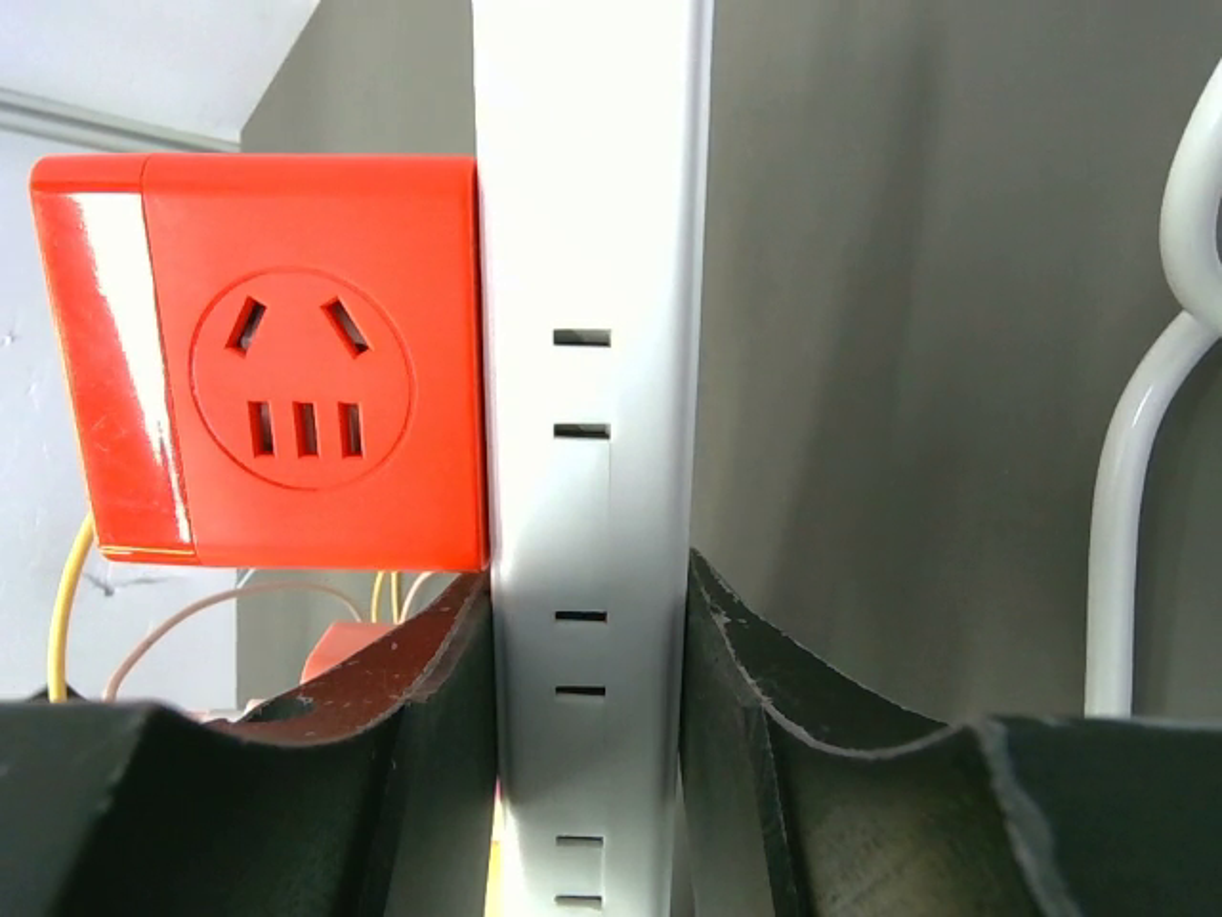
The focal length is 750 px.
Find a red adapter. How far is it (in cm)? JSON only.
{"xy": [270, 314], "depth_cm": 10.3}
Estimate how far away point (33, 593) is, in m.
0.743
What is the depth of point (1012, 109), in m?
0.153
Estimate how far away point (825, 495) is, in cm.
19.1
